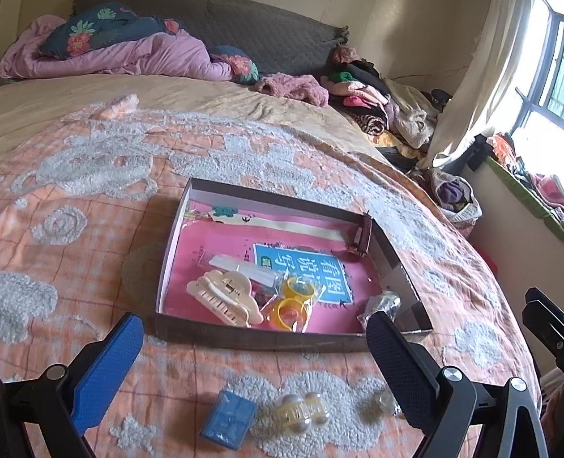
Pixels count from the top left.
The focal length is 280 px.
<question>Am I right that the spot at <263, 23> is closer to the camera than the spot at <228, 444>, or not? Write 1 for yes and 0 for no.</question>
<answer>0</answer>
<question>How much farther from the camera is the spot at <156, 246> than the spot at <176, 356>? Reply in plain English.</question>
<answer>9.6 cm farther.</answer>
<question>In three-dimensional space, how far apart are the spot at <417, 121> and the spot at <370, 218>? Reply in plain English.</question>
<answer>Best guess: 154.6 cm.</answer>
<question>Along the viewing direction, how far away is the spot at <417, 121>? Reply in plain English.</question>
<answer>Roughly 157.6 cm from the viewpoint.</answer>
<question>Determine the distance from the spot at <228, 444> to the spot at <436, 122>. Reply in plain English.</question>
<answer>I get 205.2 cm.</answer>
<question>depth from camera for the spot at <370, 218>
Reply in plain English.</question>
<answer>It's about 42.6 cm away.</answer>
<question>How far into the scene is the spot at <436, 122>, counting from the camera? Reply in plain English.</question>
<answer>Roughly 161.2 cm from the viewpoint.</answer>
